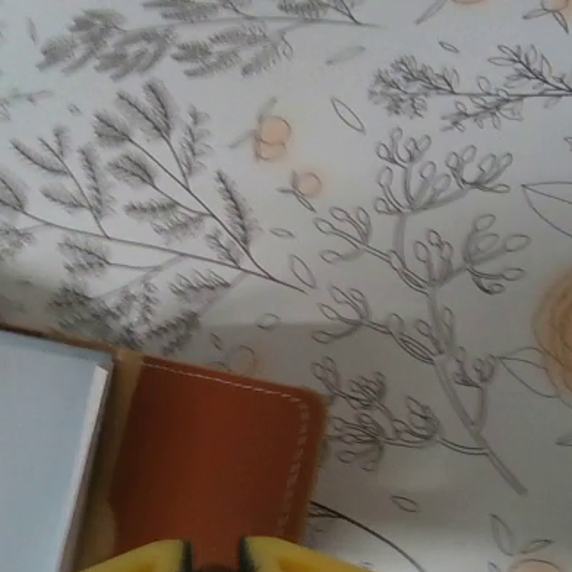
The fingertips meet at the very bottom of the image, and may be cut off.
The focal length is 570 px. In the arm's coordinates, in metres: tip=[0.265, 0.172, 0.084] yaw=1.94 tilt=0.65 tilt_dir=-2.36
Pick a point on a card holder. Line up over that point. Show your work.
Card holder: at (220, 452)
Going straight down, the gripper lands at: (275, 518)
Offset right in the image ≈ -0.014 m
Offset up in the image ≈ 0.016 m
Image right, in the arm's axes = (cos(yaw), sin(yaw)) = (cos(1.94), sin(1.94)) = (-0.361, 0.933)
Image up, in the arm's axes = (-sin(yaw), cos(yaw)) = (-0.933, -0.361)
Move = offset right × image right + offset up × image up = -0.014 × (-0.361, 0.933) + 0.016 × (-0.933, -0.361) = (-0.010, -0.019) m
Target = tip + move = (0.265, 0.172) + (-0.010, -0.019) = (0.255, 0.153) m
Length of the move = √((-0.010)² + (-0.019)²) = 0.021 m
Lined up to begin with (within 0.02 m)? 0.021 ≥ 0.02, so no
